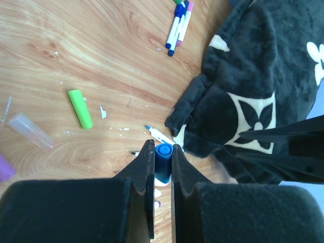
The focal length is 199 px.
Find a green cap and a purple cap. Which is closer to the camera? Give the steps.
Green cap: pixel (80, 108), depth: about 19.8 cm
Purple cap: pixel (3, 168), depth: about 14.5 cm
Compare the depths: 14.5 < 19.8
Closer: purple cap
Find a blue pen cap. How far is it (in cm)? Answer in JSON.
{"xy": [163, 163], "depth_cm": 12.6}
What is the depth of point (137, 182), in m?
0.077
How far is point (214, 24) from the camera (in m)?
0.552
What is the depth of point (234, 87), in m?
0.380
